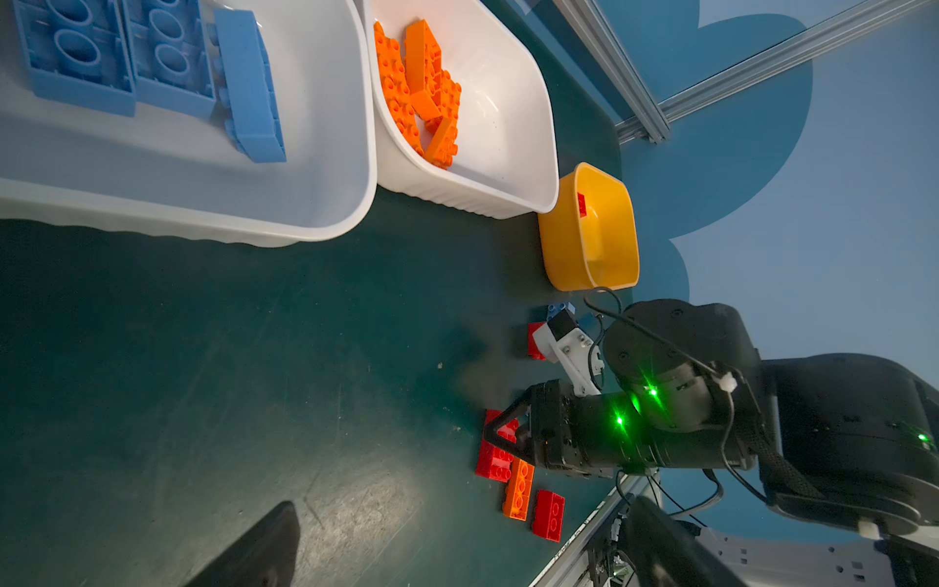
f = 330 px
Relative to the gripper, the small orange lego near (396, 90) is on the left.
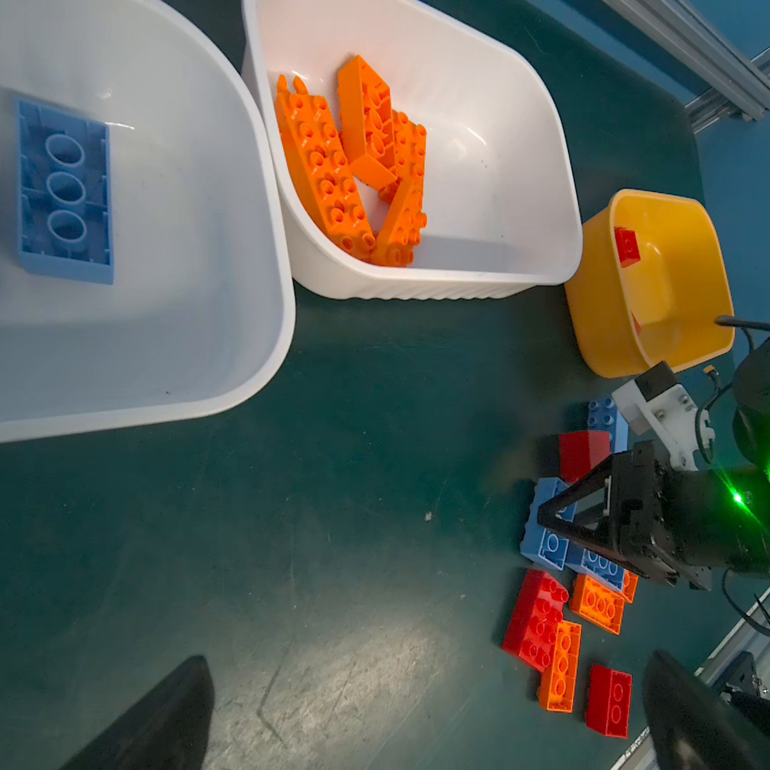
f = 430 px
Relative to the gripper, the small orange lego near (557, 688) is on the right.
